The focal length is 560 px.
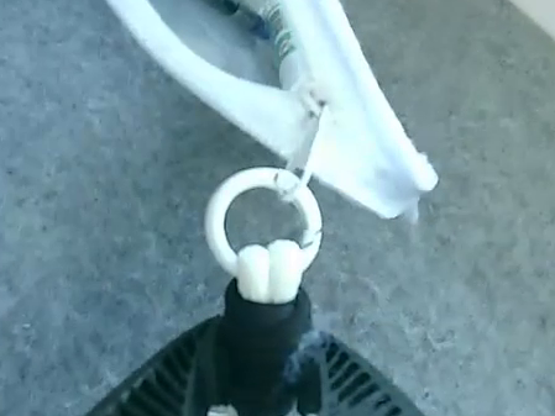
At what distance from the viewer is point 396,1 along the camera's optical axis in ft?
1.350

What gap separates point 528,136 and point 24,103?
0.301 metres

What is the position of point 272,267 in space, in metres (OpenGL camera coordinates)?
(-0.001, -0.012, -0.112)

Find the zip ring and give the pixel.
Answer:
(263, 220)

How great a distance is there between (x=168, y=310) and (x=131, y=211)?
0.169 feet

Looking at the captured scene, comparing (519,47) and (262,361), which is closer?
(262,361)

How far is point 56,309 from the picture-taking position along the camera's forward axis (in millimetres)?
227

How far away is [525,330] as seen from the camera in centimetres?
27.5

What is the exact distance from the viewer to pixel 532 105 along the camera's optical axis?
38.5 centimetres

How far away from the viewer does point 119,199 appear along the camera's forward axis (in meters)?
0.262

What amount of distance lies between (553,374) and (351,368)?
0.204 m

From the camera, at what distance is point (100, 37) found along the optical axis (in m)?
0.313

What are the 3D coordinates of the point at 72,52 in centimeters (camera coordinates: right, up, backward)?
(-10.8, 8.2, -30.2)

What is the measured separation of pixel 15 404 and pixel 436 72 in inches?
12.35

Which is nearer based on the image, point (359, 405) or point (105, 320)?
point (359, 405)

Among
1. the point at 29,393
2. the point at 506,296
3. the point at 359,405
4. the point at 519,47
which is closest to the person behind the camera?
the point at 359,405

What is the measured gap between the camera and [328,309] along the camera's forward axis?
25.5 centimetres

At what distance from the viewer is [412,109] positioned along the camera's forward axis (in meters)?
0.352
